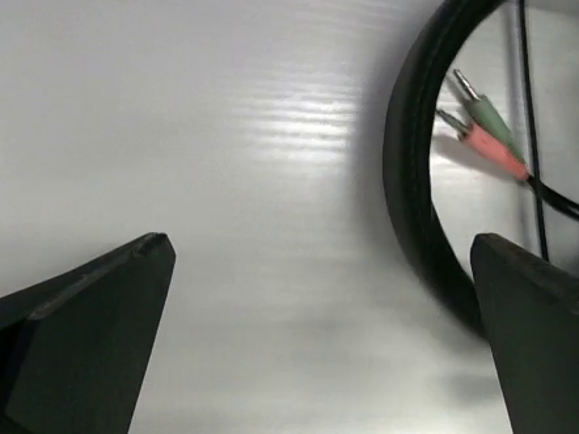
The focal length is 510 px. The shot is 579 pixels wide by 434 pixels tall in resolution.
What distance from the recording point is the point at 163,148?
0.184 m

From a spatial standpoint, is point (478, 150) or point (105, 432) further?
point (478, 150)

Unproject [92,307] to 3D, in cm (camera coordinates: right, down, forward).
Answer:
(-4.0, 1.8, 11.1)

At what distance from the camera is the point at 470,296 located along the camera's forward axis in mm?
178

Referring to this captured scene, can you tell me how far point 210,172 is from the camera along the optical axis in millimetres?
186

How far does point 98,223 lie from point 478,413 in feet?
0.524

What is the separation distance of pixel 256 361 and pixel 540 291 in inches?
4.56

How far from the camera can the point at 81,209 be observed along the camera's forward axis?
18.1cm

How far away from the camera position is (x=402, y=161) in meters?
0.167

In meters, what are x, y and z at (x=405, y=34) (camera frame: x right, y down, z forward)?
(0.046, -0.072, 0.195)

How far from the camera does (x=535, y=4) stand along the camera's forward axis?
202 millimetres

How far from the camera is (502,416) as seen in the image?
201mm

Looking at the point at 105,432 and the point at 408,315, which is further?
the point at 408,315

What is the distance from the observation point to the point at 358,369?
0.635 ft

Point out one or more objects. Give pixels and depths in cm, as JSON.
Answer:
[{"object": "curved headband", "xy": [408, 140], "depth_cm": 16.6}]

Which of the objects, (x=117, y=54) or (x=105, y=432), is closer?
(x=105, y=432)

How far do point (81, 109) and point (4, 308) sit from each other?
0.102 m

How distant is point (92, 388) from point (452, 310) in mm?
122
